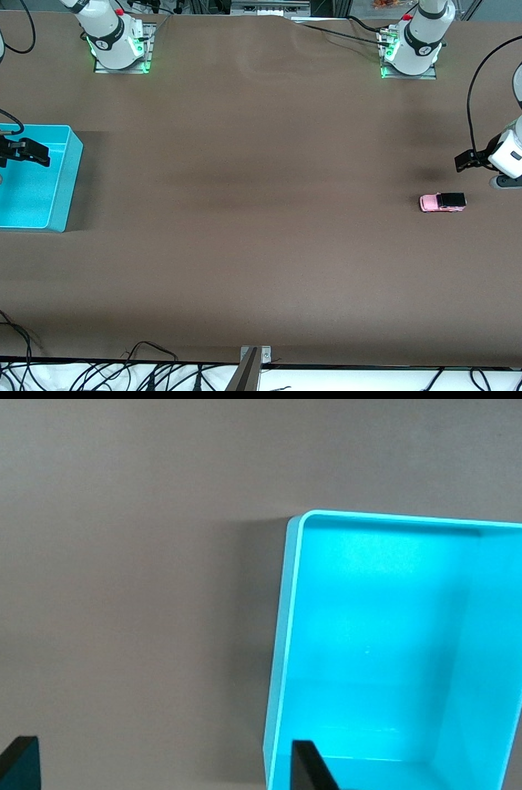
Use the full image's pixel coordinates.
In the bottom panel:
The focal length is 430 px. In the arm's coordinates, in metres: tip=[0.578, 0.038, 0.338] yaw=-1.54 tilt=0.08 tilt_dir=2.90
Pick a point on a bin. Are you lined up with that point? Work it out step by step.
Bin: at (284, 656)
Spot straight below the gripper: (191, 587)
Gap right in the image ≈ 0.091 m
Gap up in the image ≈ -0.053 m
Image right, in the arm's axes = (cos(yaw), sin(yaw)) = (cos(-1.54), sin(-1.54)) = (0.031, -1.000)
Image up, in the arm's axes = (-sin(yaw), cos(yaw)) = (1.000, 0.031)
Move = gap right × image right + gap up × image up = 0.091 × (0.031, -1.000) + (-0.053) × (1.000, 0.031) = (-0.050, -0.093) m
New position = tip + move = (0.578, 0.038) + (-0.050, -0.093) = (0.528, -0.055) m
Distance to move = √((-0.050)² + (-0.093)²) = 0.106 m
Lined up (within 0.02 m)? 0.106 ≥ 0.02, so no
